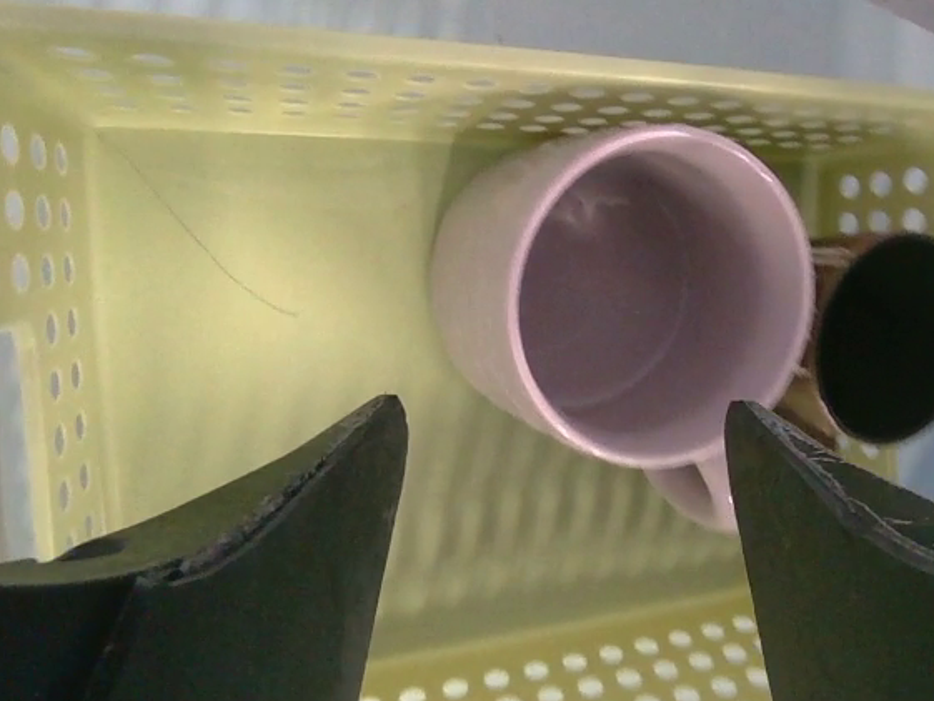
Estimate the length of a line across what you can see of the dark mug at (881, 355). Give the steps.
Real span ≈ 6.6 cm
Edges: (862, 441), (908, 233)
Apparent span = √((908 − 862)² + (441 − 233)²) = 213 px
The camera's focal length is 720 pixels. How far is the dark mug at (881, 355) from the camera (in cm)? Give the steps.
Distance from the camera = focal length × real span / apparent span = 720 × 6.6 / 213 = 22.3 cm
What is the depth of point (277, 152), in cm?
22.9
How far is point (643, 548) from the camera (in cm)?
29.5
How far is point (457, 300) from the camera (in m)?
0.222
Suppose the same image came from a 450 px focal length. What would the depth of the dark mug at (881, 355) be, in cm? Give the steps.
Distance from the camera = focal length × real span / apparent span = 450 × 6.6 / 213 = 13.9 cm
